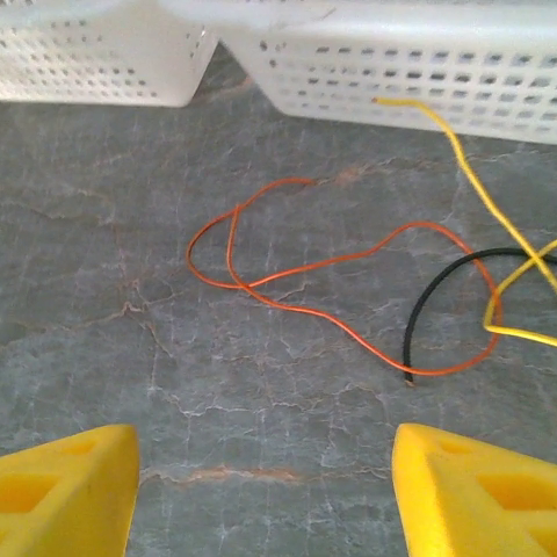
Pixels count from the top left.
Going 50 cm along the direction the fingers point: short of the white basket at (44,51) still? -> Nope.
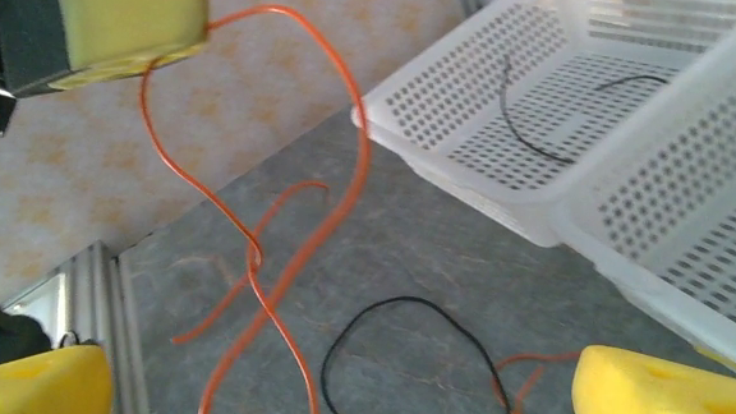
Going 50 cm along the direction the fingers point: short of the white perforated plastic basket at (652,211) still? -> Nope.
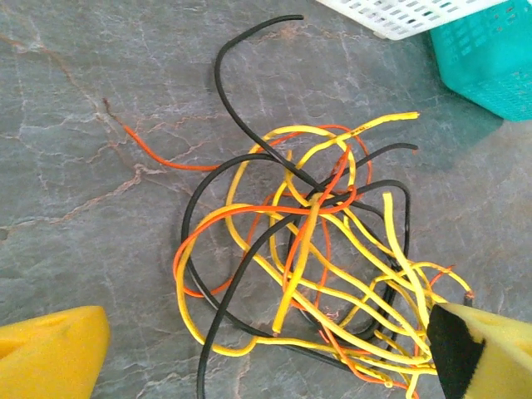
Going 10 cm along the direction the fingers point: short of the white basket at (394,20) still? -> Yep.
